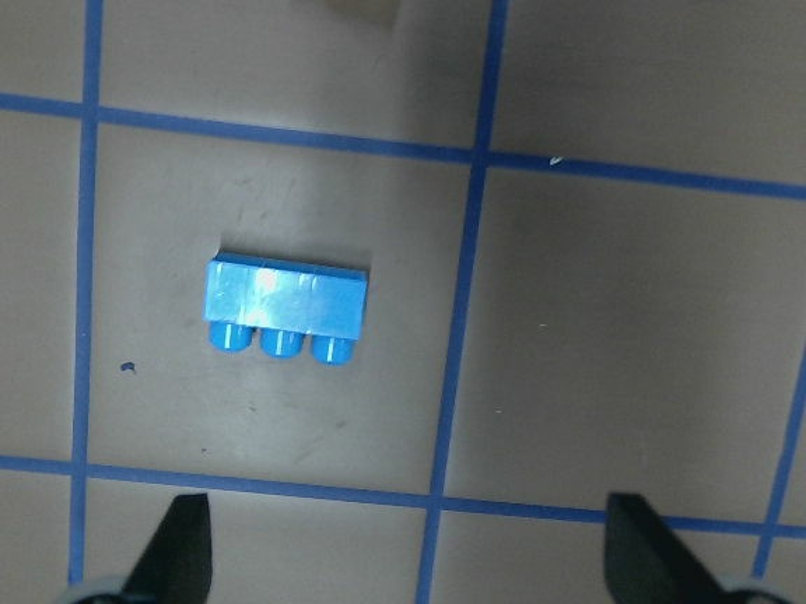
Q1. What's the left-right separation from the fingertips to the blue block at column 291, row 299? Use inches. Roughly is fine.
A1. Left 2 inches

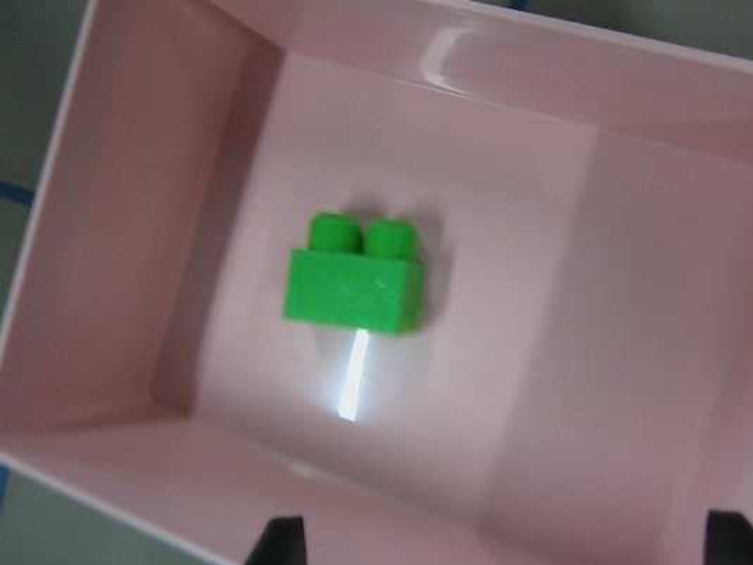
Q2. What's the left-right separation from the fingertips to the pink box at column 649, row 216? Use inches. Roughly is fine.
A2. Right 3 inches

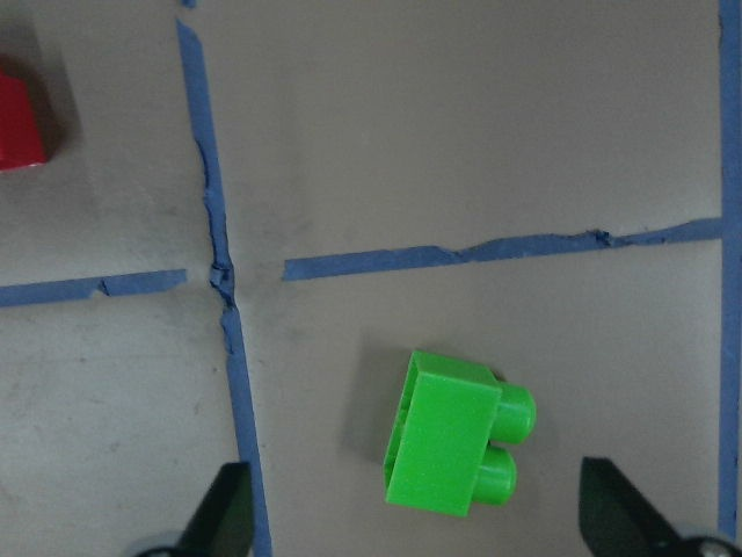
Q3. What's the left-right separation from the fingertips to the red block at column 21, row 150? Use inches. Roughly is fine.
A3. Left 6 inches

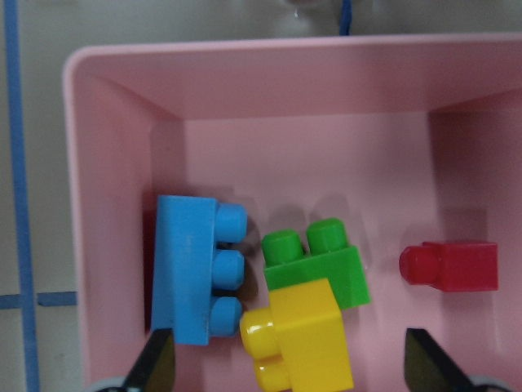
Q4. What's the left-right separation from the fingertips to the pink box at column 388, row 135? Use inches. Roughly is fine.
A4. Right 3 inches

